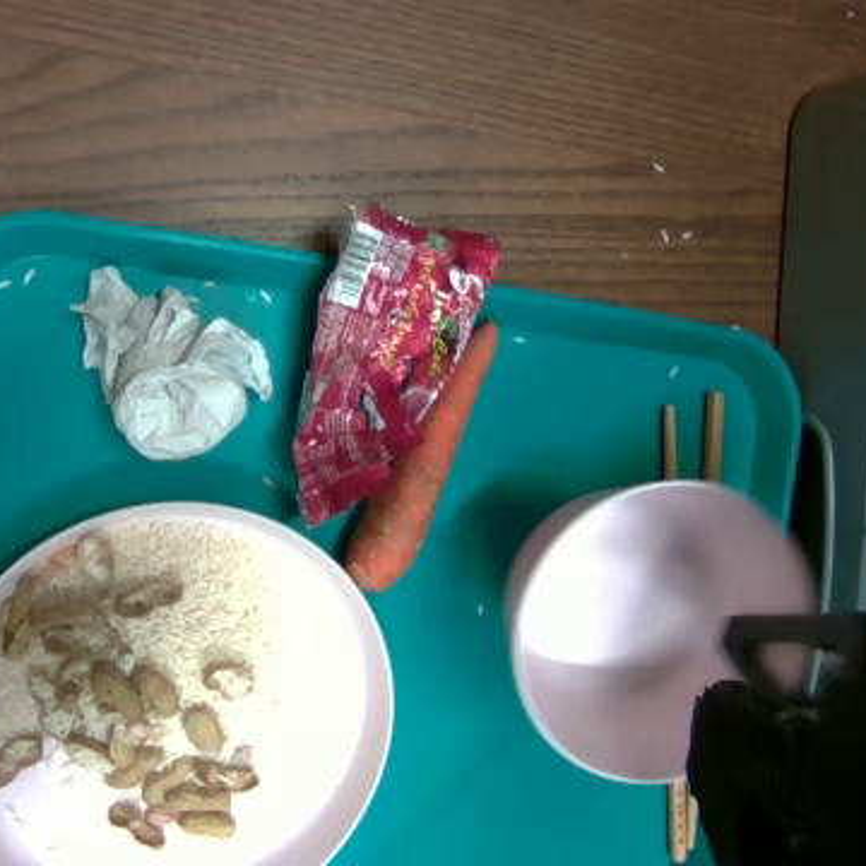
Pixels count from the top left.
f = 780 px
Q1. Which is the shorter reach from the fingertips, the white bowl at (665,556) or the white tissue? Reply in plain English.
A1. The white tissue.

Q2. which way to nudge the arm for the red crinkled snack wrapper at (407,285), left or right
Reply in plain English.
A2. Right, that's it.

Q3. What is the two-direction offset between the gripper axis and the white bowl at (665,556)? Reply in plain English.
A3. It's 6.0 in right and 5.0 in down.

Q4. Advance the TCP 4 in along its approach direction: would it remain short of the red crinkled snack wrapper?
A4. Yep

